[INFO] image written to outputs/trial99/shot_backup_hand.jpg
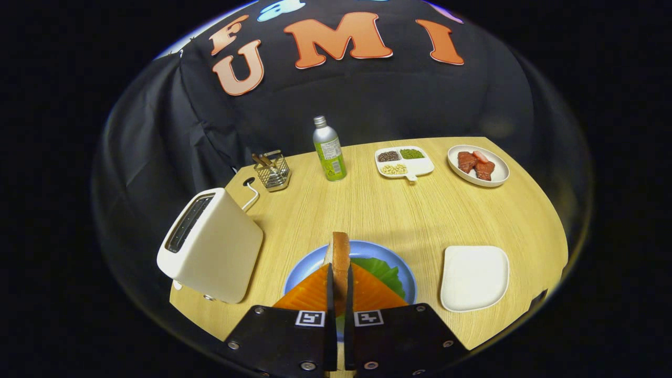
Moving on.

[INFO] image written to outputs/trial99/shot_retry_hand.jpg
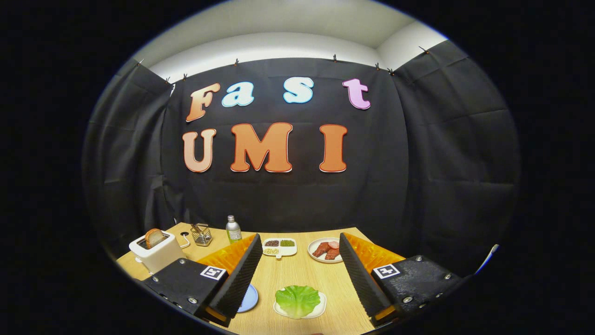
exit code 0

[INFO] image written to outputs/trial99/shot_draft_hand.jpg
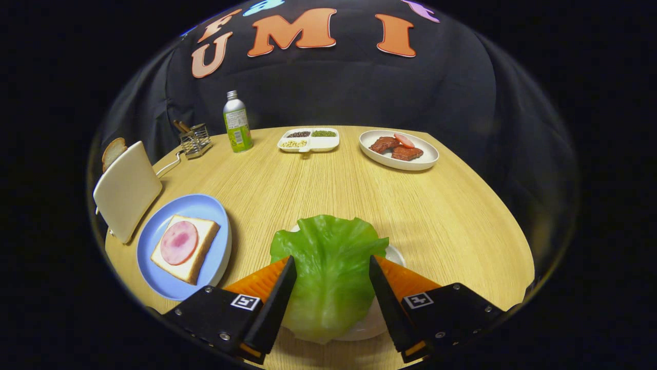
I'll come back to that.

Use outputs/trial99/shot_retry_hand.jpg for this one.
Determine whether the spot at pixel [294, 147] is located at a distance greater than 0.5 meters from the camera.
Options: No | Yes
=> Yes
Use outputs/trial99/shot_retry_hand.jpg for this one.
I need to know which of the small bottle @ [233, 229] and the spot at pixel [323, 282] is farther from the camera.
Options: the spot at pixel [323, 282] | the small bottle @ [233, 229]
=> the small bottle @ [233, 229]
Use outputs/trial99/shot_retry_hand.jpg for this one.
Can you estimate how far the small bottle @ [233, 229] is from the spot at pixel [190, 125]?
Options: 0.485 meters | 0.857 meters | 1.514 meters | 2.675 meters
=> 0.857 meters
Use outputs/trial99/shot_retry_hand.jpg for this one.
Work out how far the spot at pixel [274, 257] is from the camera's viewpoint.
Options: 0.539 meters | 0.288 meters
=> 0.539 meters
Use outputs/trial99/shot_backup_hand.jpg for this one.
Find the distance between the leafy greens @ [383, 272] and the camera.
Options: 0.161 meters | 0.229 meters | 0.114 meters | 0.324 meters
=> 0.229 meters
